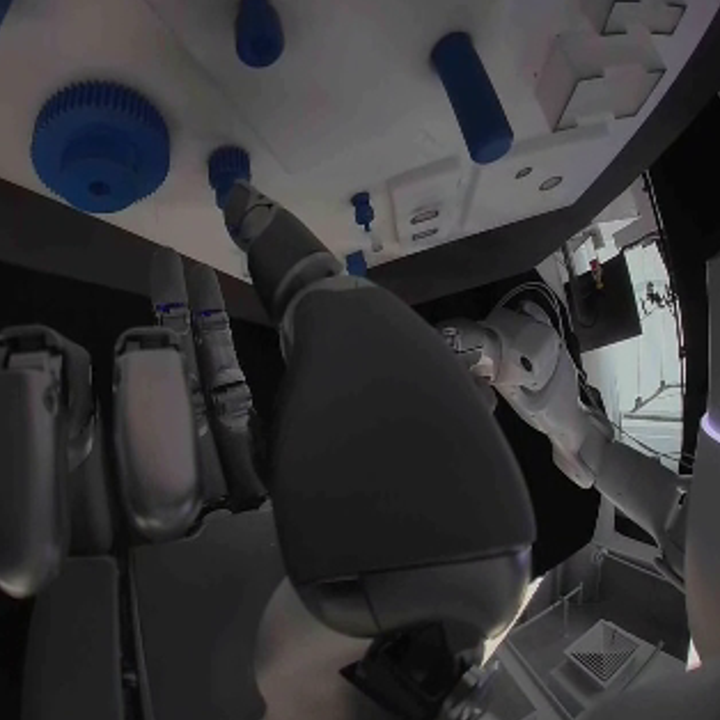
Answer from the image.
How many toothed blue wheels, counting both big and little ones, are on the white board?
Two
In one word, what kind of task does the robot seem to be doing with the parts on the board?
Assembly
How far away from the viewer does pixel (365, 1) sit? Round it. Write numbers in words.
Three inches
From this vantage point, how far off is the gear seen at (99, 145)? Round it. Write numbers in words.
Three inches
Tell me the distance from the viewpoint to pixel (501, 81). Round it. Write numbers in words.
Five inches
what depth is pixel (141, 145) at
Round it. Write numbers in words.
Three inches
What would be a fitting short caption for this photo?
Robot hand at a parts board
